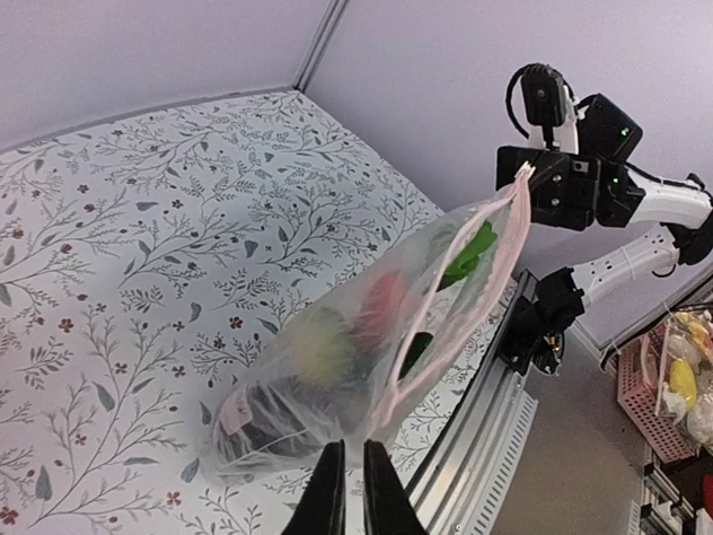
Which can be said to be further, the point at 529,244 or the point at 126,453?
the point at 529,244

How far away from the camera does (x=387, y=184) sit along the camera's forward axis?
782 mm

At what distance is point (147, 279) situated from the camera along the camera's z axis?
0.408 m

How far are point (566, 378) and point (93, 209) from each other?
0.851 m

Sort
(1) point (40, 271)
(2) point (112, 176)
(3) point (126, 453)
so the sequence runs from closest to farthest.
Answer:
(3) point (126, 453)
(1) point (40, 271)
(2) point (112, 176)

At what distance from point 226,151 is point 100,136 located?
0.221 metres

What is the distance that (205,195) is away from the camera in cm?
53.3

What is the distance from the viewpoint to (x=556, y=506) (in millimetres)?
457

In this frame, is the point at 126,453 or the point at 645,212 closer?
the point at 126,453

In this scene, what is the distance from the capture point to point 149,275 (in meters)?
0.413

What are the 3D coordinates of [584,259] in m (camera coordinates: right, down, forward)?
(0.514, -0.017, 0.761)

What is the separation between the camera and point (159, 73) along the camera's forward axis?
577 mm

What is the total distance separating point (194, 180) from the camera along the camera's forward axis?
0.541 metres

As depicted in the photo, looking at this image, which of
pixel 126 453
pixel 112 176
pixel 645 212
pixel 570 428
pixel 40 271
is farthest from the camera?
pixel 570 428

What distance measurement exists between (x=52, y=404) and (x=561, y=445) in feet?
2.334

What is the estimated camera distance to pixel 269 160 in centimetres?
65.2

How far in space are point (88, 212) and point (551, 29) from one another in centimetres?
84.9

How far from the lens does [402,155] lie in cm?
88.8

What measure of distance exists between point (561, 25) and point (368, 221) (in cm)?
55.2

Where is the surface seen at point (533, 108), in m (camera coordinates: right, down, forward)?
(0.156, -0.139, 0.296)

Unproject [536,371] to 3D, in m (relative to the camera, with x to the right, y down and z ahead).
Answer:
(0.325, 0.189, 0.626)

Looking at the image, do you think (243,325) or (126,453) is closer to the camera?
(126,453)

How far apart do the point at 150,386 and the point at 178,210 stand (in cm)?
25.6
